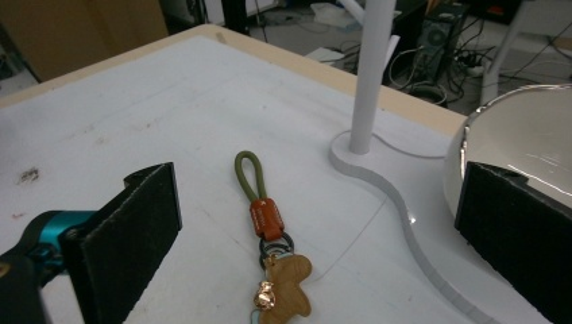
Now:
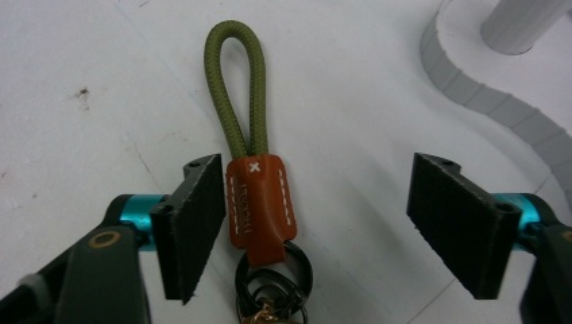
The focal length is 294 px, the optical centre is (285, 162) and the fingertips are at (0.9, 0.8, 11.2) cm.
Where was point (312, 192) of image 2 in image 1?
[289, 214]
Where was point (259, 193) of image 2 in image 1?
[266, 212]
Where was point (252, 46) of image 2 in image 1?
[255, 160]
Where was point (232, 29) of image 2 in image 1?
[246, 153]
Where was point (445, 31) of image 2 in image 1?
[335, 148]
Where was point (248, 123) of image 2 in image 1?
[257, 189]
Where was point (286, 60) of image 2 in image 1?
[270, 165]
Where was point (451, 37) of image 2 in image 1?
[337, 150]
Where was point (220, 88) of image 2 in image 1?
[242, 176]
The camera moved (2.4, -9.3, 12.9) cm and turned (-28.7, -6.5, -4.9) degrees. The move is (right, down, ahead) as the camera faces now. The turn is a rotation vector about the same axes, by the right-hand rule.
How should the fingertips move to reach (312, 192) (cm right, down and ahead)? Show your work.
In image 1: (289, 214)
Lens distortion: small
Without the rotation = (289, 214) rotated by (28.7, 6.5, 4.9) degrees = (326, 64)
Parallax in y = 64 - 192 = -128 px
Pixels from centre = 64 - 162 = -98 px
Depth = (focal length * move down - pixels from centre * move ahead) / parallax = (294 * (-9.3) - (-98) * 12.9) / (-128) = (-2734.2 - (-1264.2)) / (-128) = -1470 / (-128) = 11.5 cm
Right of the camera = (x - centre x) * depth / focal length = (312 - 285) * 11.5 / 294 = 1.1 cm
Down from the camera = (y - centre y) * depth / focal length = (192 - 162) * 11.5 / 294 = 1.2 cm
From the fingertips = (right, down, depth) - fingertips = (1.1, 1.2, 11.5) - (0.9, 0.8, 11.2) = (0.2, 0.4, 0.3) cm
Would the fingertips close on that exact spot? yes
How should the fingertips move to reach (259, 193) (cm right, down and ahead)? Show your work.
In image 1: (266, 212)
Lens distortion: small
Without the rotation = (266, 212) rotated by (28.7, 6.5, 4.9) degrees = (302, 60)
Parallax in y = 60 - 193 = -133 px
Pixels from centre = 60 - 162 = -102 px
Depth = (focal length * move down - pixels from centre * move ahead) / parallax = (294 * (-9.3) - (-102) * 12.9) / (-133) = (-2734.2 - (-1315.8)) / (-133) = -1418.4 / (-133) = 10.7 cm
Right of the camera = (x - centre x) * depth / focal length = (259 - 285) * 10.7 / 294 = -0.9 cm
Down from the camera = (y - centre y) * depth / focal length = (193 - 162) * 10.7 / 294 = 1.1 cm
From the fingertips = (right, down, depth) - fingertips = (-0.9, 1.1, 10.7) - (0.9, 0.8, 11.2) = (-1.8, 0.3, -0.5) cm
Would the fingertips close on that exact spot? yes
